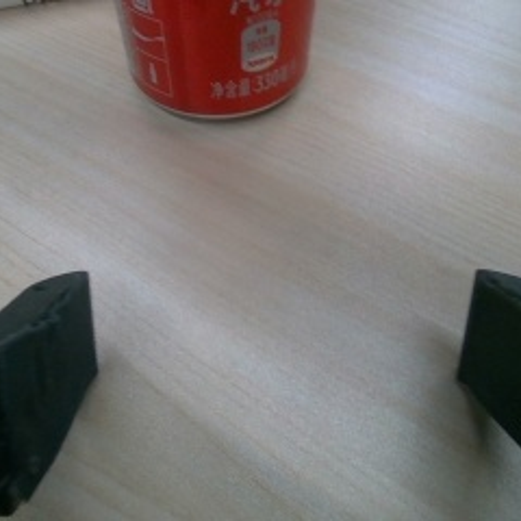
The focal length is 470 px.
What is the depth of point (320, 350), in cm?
10.7
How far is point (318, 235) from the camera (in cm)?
12.3
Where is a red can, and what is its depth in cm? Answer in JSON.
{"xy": [215, 51], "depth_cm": 12.1}
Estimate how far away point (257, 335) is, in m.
0.109
